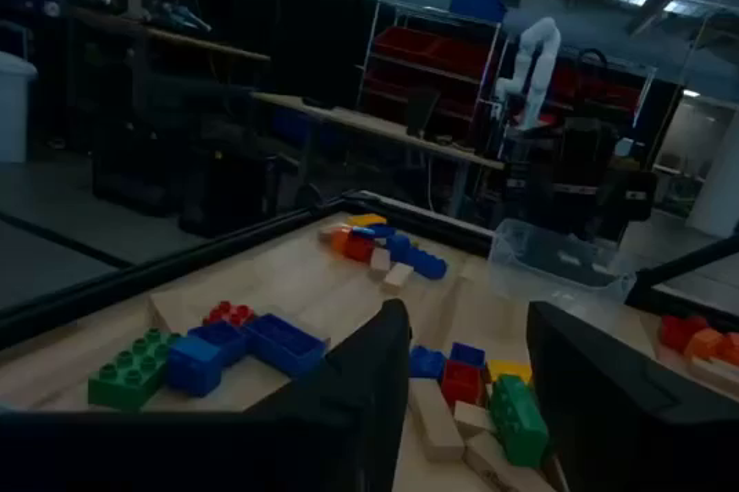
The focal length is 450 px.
If the green brick at (124,382) and the orange brick at (707,339) swapped places, which one would move leftward in the picture, the orange brick at (707,339) or the green brick at (124,382)?
A) the green brick
B) the orange brick
=> B)
If each half of the frame held a separate inventory, which half's inventory, left or right, would be missing the green brick at (124,382)?
A) right
B) left
=> A)
If the pale plastic bin at (11,138) had to be moved to sit on the centre marker, should it go left or right?
A) right
B) left
=> A)
Which would a tape measure from the camera show a smaller reading for, the tan wooden block at (444,443) or the orange brick at (707,339)?
A) the tan wooden block
B) the orange brick
=> A)
